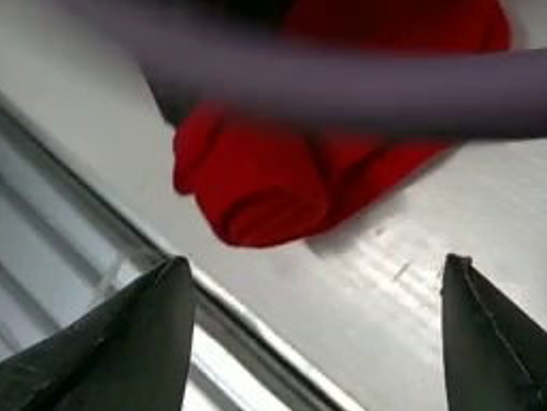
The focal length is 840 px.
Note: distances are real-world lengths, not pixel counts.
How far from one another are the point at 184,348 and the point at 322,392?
14.2 cm

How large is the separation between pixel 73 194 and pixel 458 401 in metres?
0.250

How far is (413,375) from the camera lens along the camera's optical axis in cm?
26.1

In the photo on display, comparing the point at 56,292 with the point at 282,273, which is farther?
the point at 56,292

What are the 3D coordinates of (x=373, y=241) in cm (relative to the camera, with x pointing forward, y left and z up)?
(27.2, -3.3, -1.2)

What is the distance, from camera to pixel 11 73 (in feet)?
1.226

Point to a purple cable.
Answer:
(499, 69)

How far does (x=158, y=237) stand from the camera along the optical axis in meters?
0.321

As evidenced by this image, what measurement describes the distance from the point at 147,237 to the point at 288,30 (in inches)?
3.86

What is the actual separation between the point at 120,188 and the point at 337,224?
10.2 cm

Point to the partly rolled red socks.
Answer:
(326, 143)

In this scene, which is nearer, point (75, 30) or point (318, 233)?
point (318, 233)

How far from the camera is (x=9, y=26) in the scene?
378 millimetres

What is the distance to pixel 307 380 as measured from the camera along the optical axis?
0.923 feet

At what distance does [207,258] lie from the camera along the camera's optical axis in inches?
12.10

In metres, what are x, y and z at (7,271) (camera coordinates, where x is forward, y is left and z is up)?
(0.359, 0.110, -0.027)

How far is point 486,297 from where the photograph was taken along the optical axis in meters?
0.121

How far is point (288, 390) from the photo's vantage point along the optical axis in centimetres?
28.4
